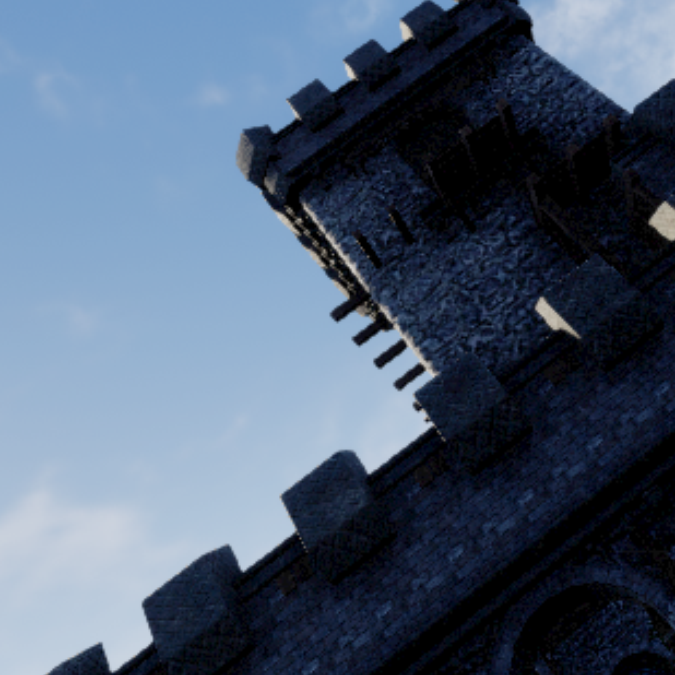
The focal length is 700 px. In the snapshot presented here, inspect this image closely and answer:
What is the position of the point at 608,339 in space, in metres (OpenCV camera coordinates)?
(4.84, 0.02, 11.75)

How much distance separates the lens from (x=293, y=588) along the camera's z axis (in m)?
12.7

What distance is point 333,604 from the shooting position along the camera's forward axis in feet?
40.3

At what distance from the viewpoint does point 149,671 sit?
13.1m

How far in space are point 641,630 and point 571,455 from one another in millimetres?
18537

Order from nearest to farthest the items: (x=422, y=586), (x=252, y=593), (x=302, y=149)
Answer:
(x=422, y=586), (x=252, y=593), (x=302, y=149)

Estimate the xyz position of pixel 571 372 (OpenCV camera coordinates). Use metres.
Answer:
(4.28, 0.62, 12.15)

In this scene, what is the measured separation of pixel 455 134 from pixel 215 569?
1670cm

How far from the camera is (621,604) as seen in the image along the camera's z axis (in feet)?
86.5

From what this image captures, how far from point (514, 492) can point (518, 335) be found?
24.9 ft

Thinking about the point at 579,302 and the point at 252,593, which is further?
the point at 252,593

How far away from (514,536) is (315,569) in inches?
141

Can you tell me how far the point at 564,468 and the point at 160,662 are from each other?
779cm

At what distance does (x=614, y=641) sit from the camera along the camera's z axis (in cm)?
2595

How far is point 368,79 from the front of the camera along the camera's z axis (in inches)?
960

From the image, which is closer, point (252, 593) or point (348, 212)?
point (252, 593)

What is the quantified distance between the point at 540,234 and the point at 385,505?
34.5ft

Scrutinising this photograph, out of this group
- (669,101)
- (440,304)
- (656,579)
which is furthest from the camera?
(440,304)

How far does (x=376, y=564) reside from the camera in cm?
1224

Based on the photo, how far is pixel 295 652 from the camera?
12201 millimetres

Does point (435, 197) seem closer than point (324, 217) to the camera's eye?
Yes

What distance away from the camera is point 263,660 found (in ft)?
40.6

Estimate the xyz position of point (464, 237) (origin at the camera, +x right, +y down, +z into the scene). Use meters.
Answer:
(3.96, -3.09, 20.74)
